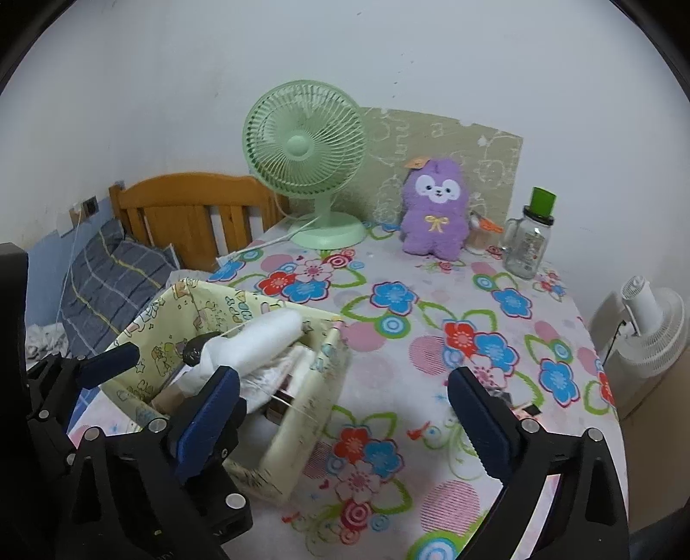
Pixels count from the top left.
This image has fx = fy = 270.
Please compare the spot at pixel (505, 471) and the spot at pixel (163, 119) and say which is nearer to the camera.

The spot at pixel (505, 471).

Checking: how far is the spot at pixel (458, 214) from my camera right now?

~47.2cm.

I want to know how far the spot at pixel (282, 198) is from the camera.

~65.0cm.

